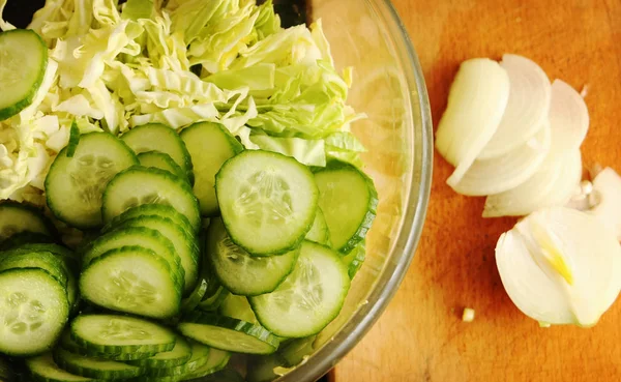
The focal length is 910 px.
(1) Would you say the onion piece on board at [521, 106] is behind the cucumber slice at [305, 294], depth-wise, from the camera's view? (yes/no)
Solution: yes
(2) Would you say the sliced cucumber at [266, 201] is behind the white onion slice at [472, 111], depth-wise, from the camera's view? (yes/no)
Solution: no
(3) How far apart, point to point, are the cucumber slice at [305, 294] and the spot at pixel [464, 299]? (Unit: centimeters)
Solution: About 13.9 centimeters apart.
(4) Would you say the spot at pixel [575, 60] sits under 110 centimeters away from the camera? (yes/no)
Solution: yes
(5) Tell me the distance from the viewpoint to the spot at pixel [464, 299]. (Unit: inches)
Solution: 19.3 inches.
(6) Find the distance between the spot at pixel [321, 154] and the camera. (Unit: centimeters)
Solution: It's roughly 43.4 centimeters from the lens.
